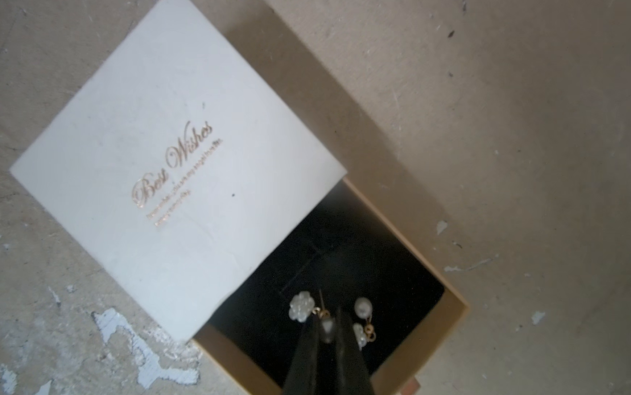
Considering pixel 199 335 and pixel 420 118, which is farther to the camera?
pixel 420 118

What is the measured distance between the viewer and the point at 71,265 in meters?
0.135

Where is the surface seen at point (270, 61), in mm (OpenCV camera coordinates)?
(-23, -65, 124)

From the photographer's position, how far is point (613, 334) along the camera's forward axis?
132mm

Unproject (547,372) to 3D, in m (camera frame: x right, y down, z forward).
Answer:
(0.129, 0.090, 0.134)

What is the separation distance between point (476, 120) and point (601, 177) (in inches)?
2.93

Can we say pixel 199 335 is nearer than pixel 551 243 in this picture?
Yes

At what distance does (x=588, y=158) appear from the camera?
4.93 inches

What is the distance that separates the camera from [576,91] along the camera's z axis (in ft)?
0.404

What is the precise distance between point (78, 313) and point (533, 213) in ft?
0.817

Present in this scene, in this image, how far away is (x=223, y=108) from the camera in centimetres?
9.2

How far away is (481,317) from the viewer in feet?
0.433

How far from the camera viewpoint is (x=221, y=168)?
0.093 m

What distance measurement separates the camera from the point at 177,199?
0.095m

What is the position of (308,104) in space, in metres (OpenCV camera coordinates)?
(-0.003, -0.045, 0.125)

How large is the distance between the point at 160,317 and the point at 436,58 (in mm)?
167

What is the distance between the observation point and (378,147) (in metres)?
0.126

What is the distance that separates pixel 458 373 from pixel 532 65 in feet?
0.522

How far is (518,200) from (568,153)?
0.036m

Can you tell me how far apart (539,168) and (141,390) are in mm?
242

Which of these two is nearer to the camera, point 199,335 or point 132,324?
point 199,335
